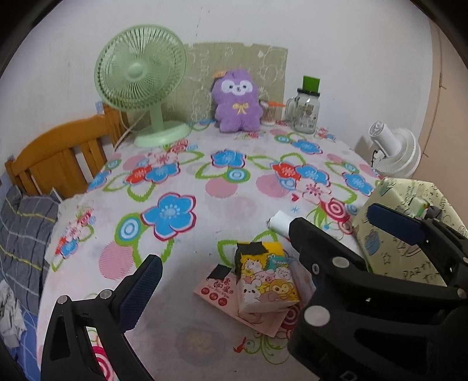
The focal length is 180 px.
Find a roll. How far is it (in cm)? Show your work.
Pixel: (278, 220)
Opposite edges: (277, 233), (287, 214)
Size in pixels = √((287 - 277)² + (233 - 214)²) = 21 px
Actual size ≈ 2.7 cm
Depth = focal length × actual size / size in pixels = 180 × 2.7 / 21 = 23.1 cm
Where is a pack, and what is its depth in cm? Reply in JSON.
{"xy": [266, 281], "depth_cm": 14.8}
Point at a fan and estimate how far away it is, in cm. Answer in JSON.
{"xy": [140, 70], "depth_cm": 25.2}
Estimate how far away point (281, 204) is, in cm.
27.0
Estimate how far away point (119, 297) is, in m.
0.06
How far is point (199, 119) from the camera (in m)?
0.57
